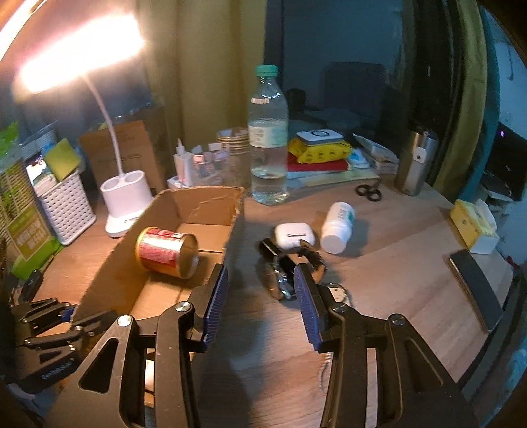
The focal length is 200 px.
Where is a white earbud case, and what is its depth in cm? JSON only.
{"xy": [293, 234], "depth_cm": 27.1}
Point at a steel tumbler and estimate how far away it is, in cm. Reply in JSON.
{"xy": [417, 165], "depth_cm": 32.4}
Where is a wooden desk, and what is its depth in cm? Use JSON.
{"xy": [395, 283], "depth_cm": 21.7}
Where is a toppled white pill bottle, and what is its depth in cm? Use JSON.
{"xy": [338, 227], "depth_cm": 25.3}
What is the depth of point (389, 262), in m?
0.247
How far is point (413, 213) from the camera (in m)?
0.332
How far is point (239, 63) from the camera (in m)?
0.336
